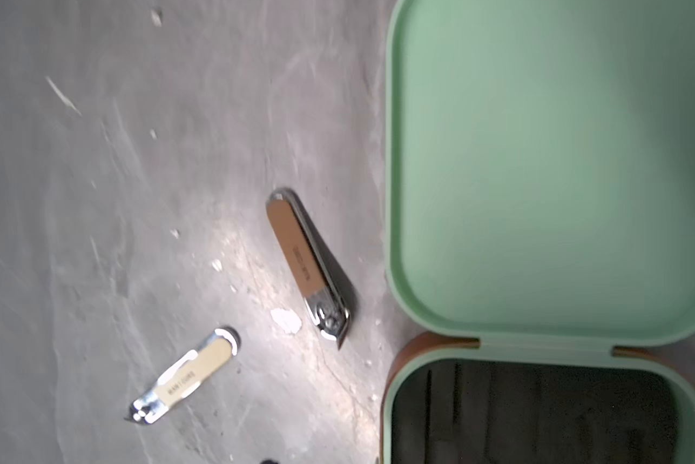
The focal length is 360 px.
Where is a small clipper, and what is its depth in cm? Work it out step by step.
Pixel: (326, 307)
Edge pixels: (274, 191), (341, 341)
Apparent size = √((341 − 274)² + (341 − 191)²) = 164 px
Real size ≈ 6.2 cm
Depth = focal length × real size ÷ apparent size = 360 × 6.2 ÷ 164 = 13.6 cm
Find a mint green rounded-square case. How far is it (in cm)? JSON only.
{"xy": [589, 83], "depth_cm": 12.2}
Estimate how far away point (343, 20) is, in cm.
13.3
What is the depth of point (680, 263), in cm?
12.9
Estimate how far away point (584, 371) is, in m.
0.13
